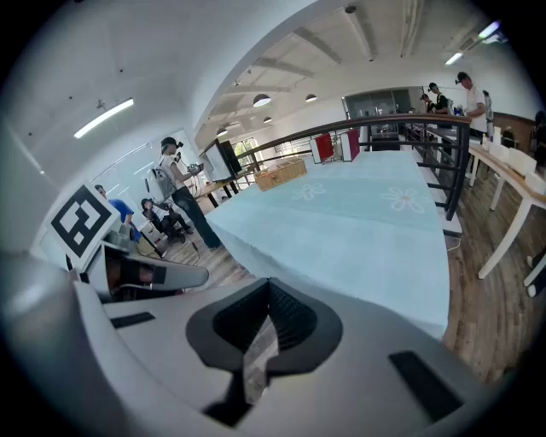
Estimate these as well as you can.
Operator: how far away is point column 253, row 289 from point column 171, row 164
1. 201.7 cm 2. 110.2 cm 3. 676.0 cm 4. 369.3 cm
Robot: 1
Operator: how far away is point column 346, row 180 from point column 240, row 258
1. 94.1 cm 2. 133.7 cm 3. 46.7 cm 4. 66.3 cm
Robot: 4
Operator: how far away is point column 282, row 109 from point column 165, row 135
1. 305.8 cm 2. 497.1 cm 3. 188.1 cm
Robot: 2
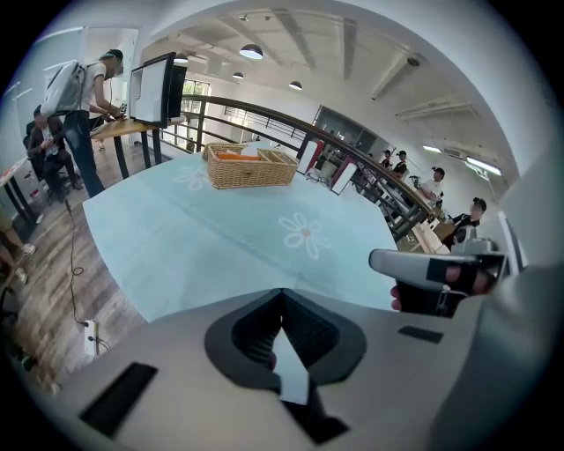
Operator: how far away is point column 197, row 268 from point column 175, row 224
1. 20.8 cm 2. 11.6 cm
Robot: 2
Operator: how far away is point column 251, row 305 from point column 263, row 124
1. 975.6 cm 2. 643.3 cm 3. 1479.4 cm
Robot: 2
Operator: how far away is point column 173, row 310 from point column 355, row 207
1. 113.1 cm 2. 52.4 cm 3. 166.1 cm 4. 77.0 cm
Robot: 4
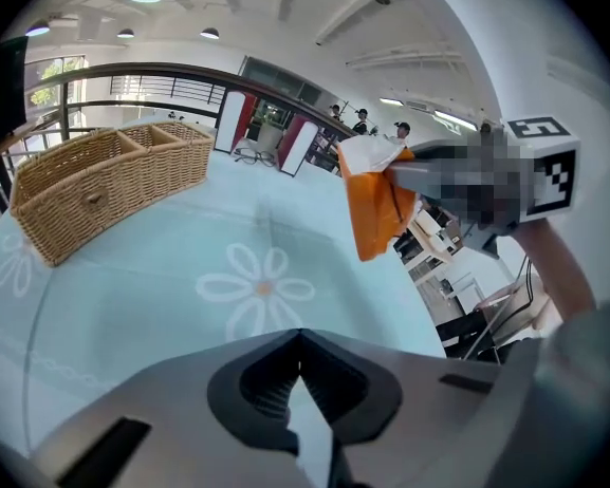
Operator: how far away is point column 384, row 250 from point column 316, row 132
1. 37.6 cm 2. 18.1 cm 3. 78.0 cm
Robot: 1
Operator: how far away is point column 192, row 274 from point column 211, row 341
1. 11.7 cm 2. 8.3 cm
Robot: 2
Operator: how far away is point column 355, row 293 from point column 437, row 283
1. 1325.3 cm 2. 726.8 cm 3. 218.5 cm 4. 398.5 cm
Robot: 4
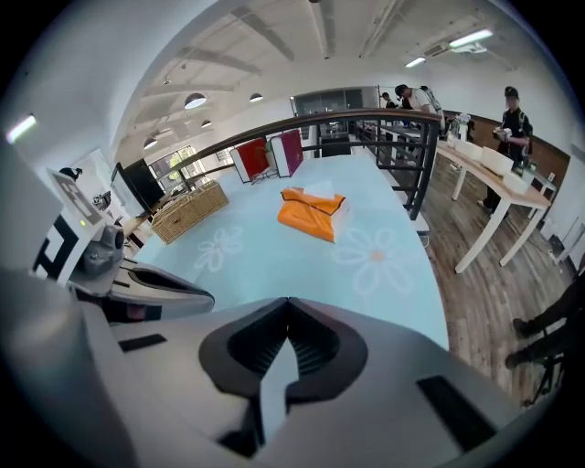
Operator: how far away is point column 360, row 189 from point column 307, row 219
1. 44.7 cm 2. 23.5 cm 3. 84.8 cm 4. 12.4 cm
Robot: 2
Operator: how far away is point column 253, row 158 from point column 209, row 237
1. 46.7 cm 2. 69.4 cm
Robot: 1
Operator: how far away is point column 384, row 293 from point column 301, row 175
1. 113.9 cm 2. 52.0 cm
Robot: 2
